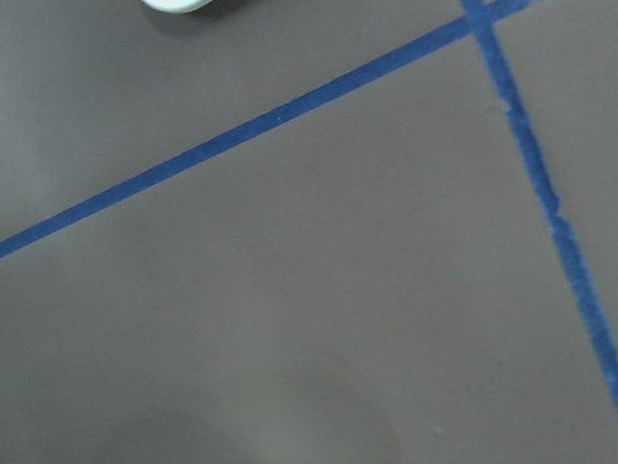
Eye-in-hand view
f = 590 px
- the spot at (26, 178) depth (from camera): 392 mm
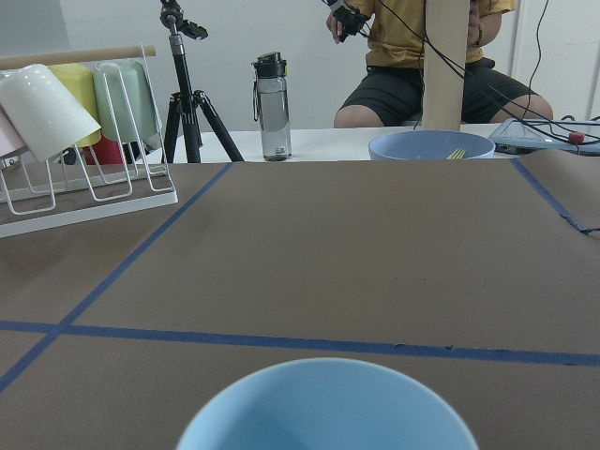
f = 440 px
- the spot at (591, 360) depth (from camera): 251 mm
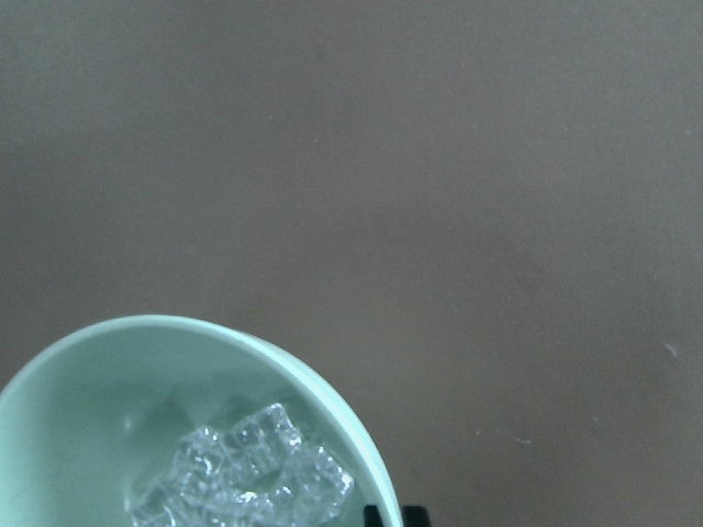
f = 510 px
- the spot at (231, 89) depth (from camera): 200 mm
